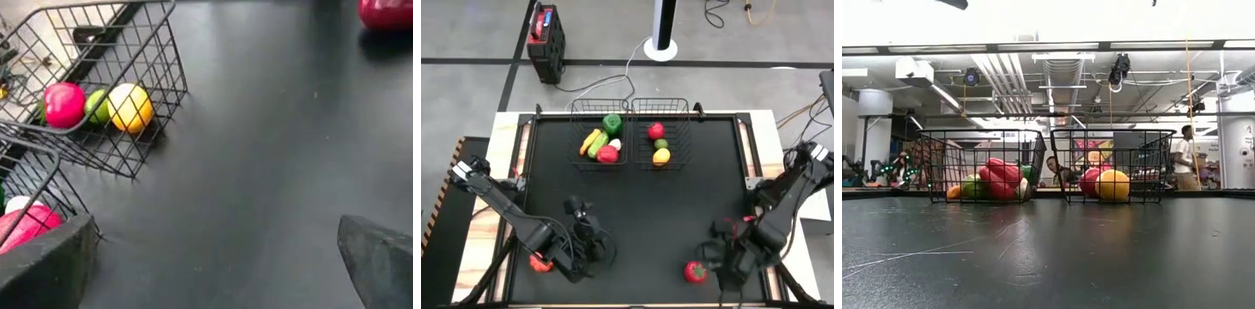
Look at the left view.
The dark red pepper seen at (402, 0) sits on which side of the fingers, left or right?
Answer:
right
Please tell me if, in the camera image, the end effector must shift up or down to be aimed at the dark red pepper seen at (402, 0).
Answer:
up
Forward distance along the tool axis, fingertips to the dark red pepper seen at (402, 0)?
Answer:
32.0 cm
